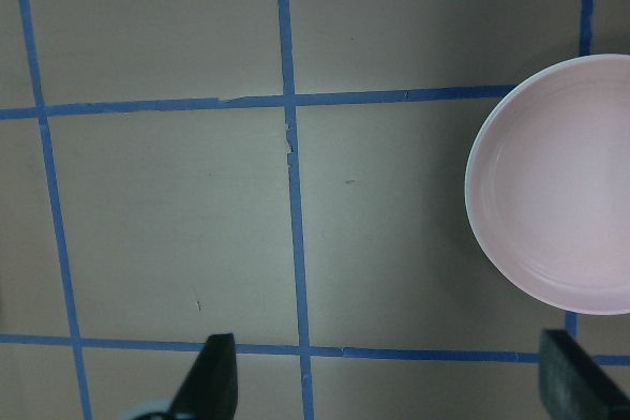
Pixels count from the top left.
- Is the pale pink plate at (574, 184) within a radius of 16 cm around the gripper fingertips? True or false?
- False
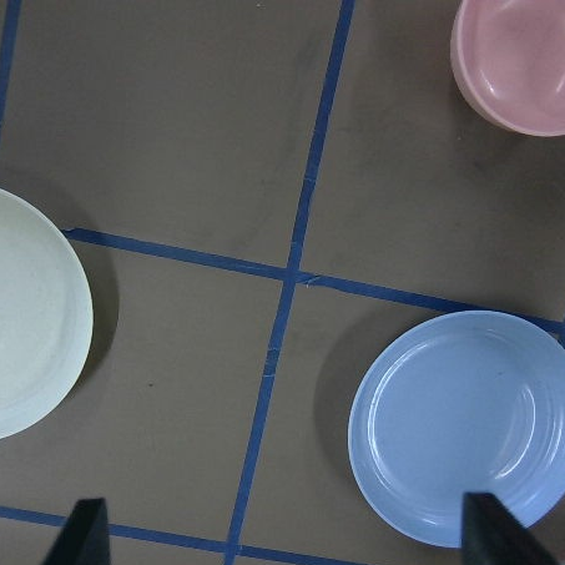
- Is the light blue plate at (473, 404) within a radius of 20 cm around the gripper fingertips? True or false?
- False
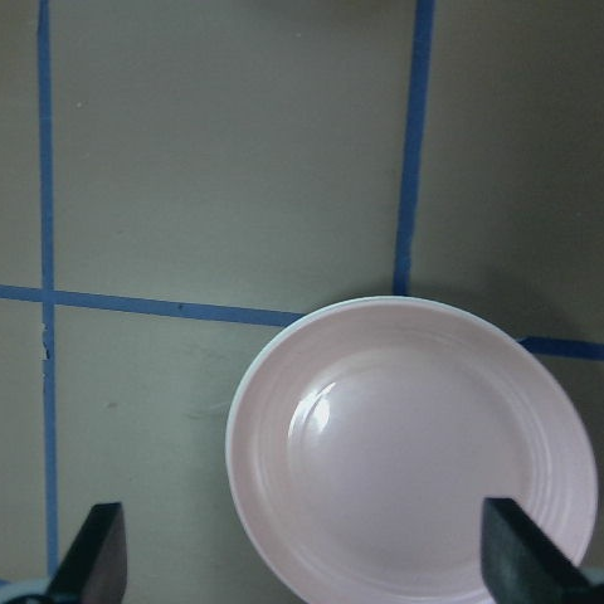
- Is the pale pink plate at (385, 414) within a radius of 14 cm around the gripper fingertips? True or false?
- False
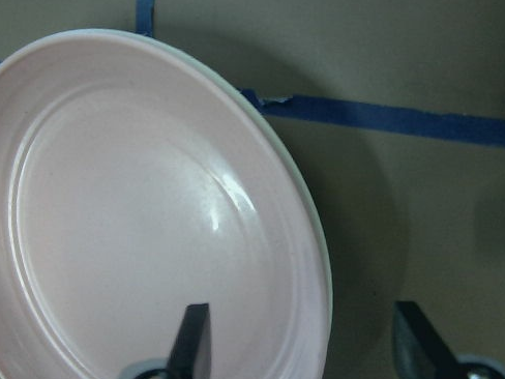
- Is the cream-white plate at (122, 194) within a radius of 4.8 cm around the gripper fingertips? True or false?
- False
